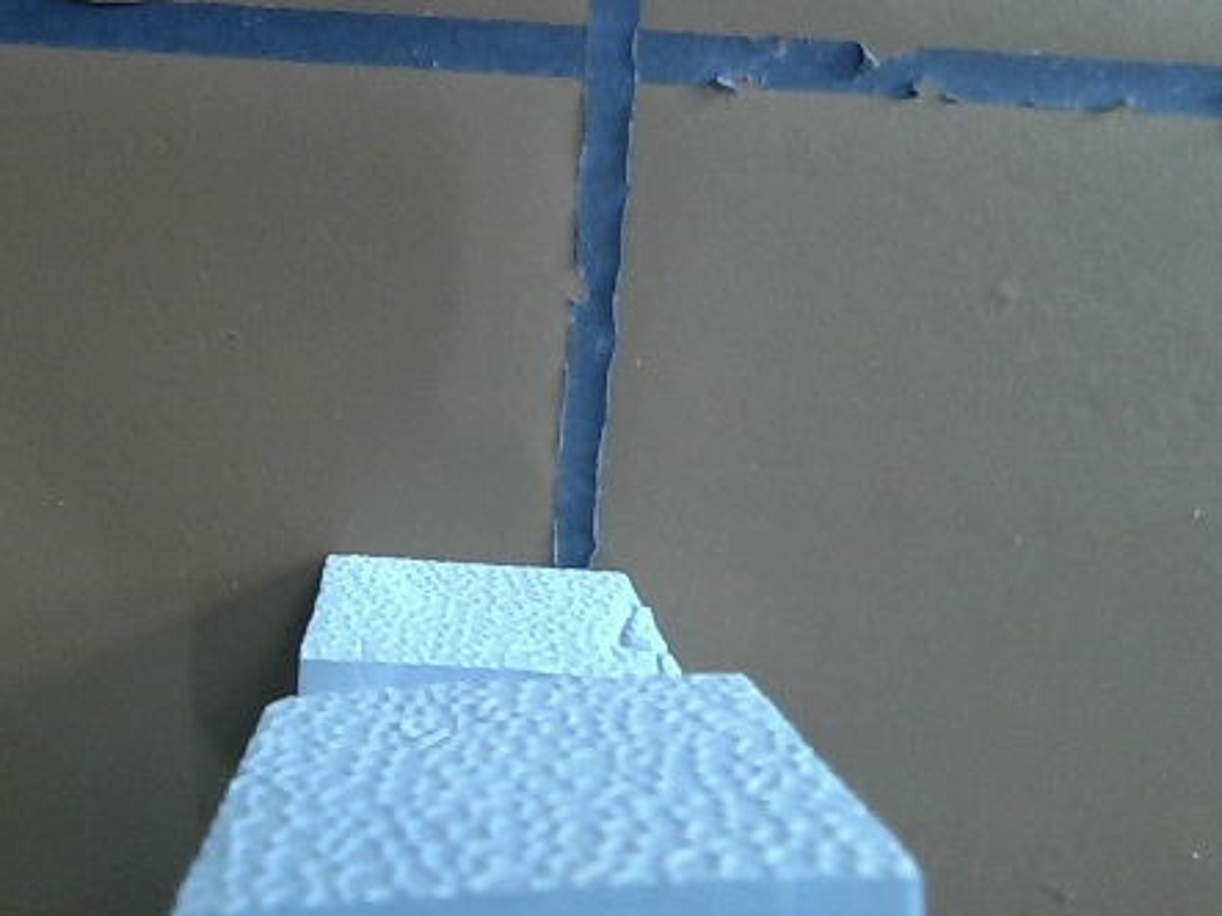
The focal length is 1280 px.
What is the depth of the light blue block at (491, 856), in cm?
11.4
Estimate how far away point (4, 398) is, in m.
0.247
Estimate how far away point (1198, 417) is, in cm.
25.4
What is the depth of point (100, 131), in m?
0.241
